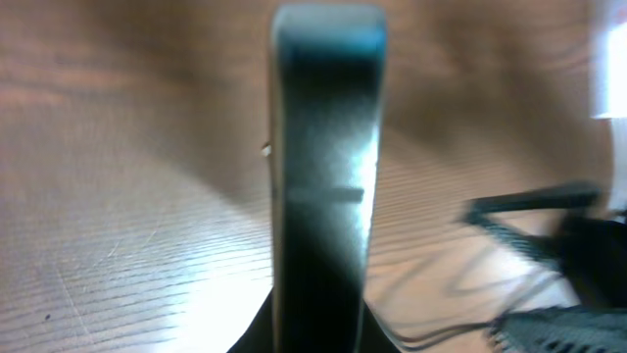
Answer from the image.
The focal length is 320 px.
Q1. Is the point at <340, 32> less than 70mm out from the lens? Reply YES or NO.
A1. YES

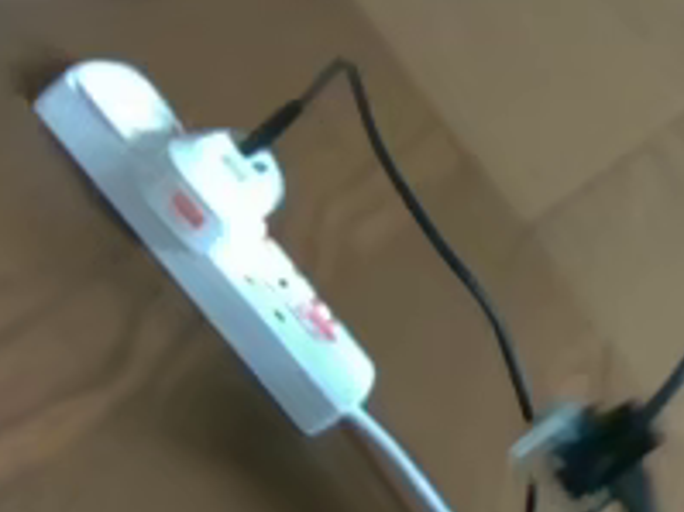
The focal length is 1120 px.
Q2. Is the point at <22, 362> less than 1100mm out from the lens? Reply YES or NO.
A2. YES

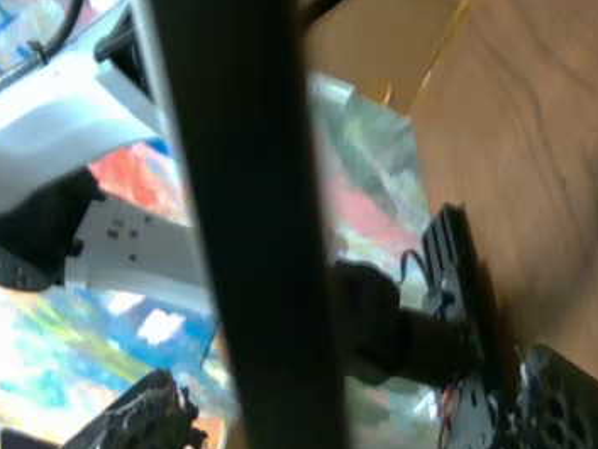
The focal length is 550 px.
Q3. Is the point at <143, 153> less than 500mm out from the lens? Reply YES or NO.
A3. NO

